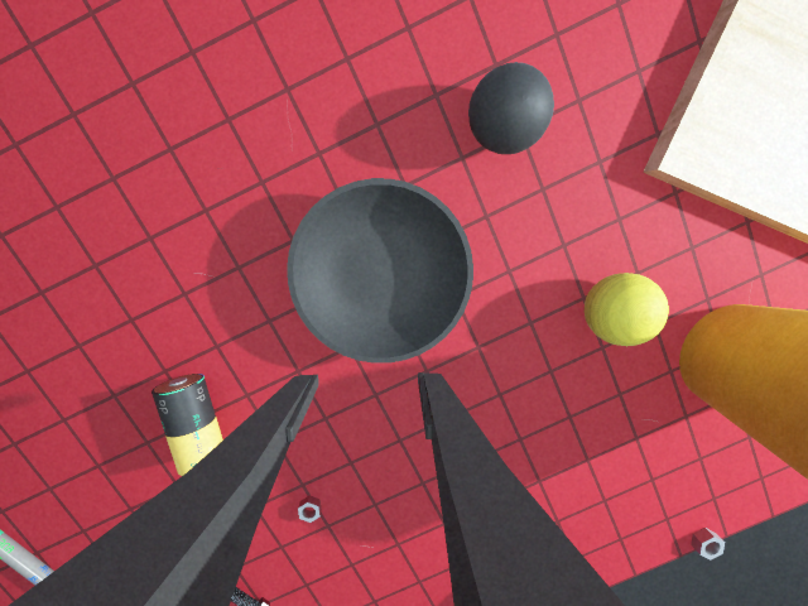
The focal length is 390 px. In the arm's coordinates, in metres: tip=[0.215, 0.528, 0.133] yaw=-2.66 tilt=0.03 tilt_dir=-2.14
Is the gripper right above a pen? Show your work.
Pen: at (22, 559)
Spot straight below the gripper: (374, 319)
Offset right in the picture ≈ -0.221 m
Offset up in the picture ≈ -0.149 m
Picture right, in the arm's axes = (cos(yaw), sin(yaw)) = (cos(-2.66), sin(-2.66)) = (-0.886, -0.463)
Picture up, in the arm's axes = (-sin(yaw), cos(yaw)) = (0.463, -0.886)
Move = offset right · picture right + offset up · picture up = -0.221 · (-0.886, -0.463) + (-0.149) · (0.463, -0.886) = (0.127, 0.234) m
Target = tip + move = (0.215, 0.528) + (0.127, 0.234) = (0.342, 0.762) m
Distance to move = √(0.127² + 0.234²) = 0.266 m
Lined up (within 0.02 m)? 0.266 ≥ 0.02, so no
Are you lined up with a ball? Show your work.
Ball: at (510, 107)
Spot straight below the gripper: (374, 319)
Offset right in the picture ≈ 0.063 m
Offset up in the picture ≈ 0.103 m
Picture right, in the arm's axes = (cos(yaw), sin(yaw)) = (cos(-2.66), sin(-2.66)) = (-0.886, -0.463)
Picture up, in the arm's axes = (-sin(yaw), cos(yaw)) = (0.463, -0.886)
Move = offset right · picture right + offset up · picture up = 0.063 · (-0.886, -0.463) + 0.103 · (0.463, -0.886) = (-0.008, -0.120) m
Target = tip + move = (0.215, 0.528) + (-0.008, -0.120) = (0.207, 0.408) m
Distance to move = √((-0.008)² + (-0.120)²) = 0.120 m
Lined up (within 0.02 m)? 0.120 ≥ 0.02, so no
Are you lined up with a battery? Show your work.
Battery: at (187, 419)
Spot straight below the gripper: (374, 319)
Offset right in the picture ≈ -0.101 m
Offset up in the picture ≈ -0.049 m
Picture right, in the arm's axes = (cos(yaw), sin(yaw)) = (cos(-2.66), sin(-2.66)) = (-0.886, -0.463)
Picture up, in the arm's axes = (-sin(yaw), cos(yaw)) = (0.463, -0.886)
Move = offset right · picture right + offset up · picture up = -0.101 · (-0.886, -0.463) + (-0.049) · (0.463, -0.886) = (0.067, 0.090) m
Target = tip + move = (0.215, 0.528) + (0.067, 0.090) = (0.282, 0.618) m
Distance to move = √(0.067² + 0.090²) = 0.112 m
Lined up (within 0.02 m)? 0.112 ≥ 0.02, so no
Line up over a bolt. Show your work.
Bolt: at (248, 599)
Spot straight below the gripper: (374, 319)
Offset right in the picture ≈ -0.087 m
Offset up in the picture ≈ -0.188 m
Picture right, in the arm's axes = (cos(yaw), sin(yaw)) = (cos(-2.66), sin(-2.66)) = (-0.886, -0.463)
Picture up, in the arm's axes = (-sin(yaw), cos(yaw)) = (0.463, -0.886)
Move = offset right · picture right + offset up · picture up = -0.087 · (-0.886, -0.463) + (-0.188) · (0.463, -0.886) = (-0.010, 0.207) m
Target = tip + move = (0.215, 0.528) + (-0.010, 0.207) = (0.205, 0.735) m
Distance to move = √((-0.010)² + 0.207²) = 0.207 m
Already lined up (within 0.02 m)? 0.207 ≥ 0.02, so no
